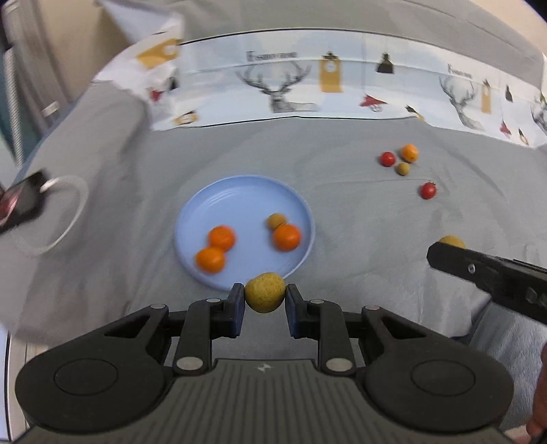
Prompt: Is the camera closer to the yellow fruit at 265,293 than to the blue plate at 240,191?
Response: Yes

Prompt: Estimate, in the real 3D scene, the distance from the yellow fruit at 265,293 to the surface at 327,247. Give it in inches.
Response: Approximately 10 in

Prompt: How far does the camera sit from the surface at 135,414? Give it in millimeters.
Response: Approximately 38 mm

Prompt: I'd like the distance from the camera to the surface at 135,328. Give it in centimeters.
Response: Approximately 8 cm

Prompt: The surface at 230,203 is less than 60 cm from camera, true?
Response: Yes

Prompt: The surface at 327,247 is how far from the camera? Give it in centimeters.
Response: Approximately 36 cm

